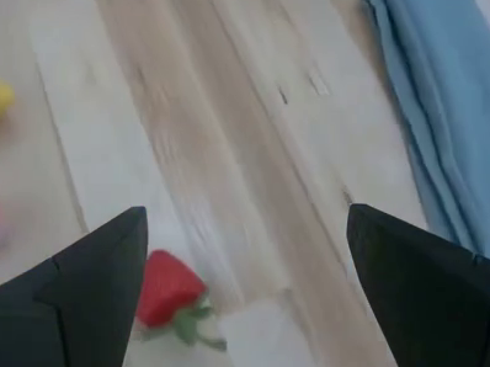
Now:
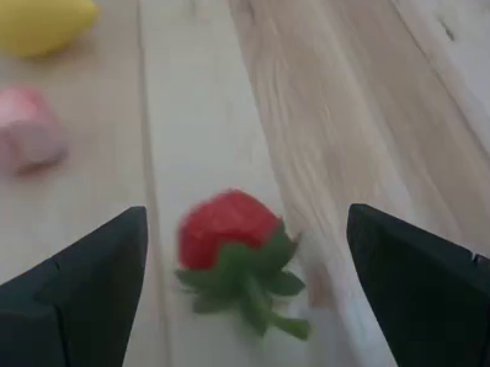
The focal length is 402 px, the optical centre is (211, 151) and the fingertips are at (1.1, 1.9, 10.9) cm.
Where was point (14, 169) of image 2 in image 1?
out of view
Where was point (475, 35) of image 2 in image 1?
[300, 100]
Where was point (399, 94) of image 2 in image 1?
[255, 151]
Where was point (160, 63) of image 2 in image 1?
[73, 133]
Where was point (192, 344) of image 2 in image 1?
[145, 362]
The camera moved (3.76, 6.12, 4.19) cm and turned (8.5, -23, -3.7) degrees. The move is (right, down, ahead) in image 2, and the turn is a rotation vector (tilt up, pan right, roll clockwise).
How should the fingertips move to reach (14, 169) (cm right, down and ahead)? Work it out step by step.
In image 1: out of view, so can't triangulate
Depth ≈ 14.6 cm
Right of the camera = (x − centre x) × depth / focal length = (14 − 211) × 14.6 / 402 = -7.2 cm
Down from the camera = (y − centre y) × depth / focal length = (169 − 151) × 14.6 / 402 = 0.7 cm
From the fingertips = (right, down, depth) − fingertips = (-7.2, 0.7, 14.6) − (1.1, 1.9, 10.9) = (-8.3, -1.2, 3.7) cm
Is that point where the fingertips would close? no
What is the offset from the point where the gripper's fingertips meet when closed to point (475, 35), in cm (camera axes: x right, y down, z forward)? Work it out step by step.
In image 1: (300, 100)
Lens distortion: small
Corrected for the turn = (300, 100) rotated by (-8.5, 23, 3.7) degrees = (498, 170)
Disparity in y = 170 − 35 = 135 px
Pixels from centre = 170 − 151 = 19 px
Depth = (focal length × move down − pixels from centre × move ahead) / disparity = (402 × 6.12 − 19 × 4.19) / 135 = (2460.24 − 79.61) / 135 = 2380.63 / 135 = 17.6 cm
Right of the camera ≈ 11.7 cm
Down from the camera ≈ -5.2 cm
From the fingertips = (right, down, depth) − fingertips = (11.7, -5.2, 17.6) − (1.1, 1.9, 10.9) = (10.6, -7.1, 6.7) cm
Is that point where the fingertips would close? no
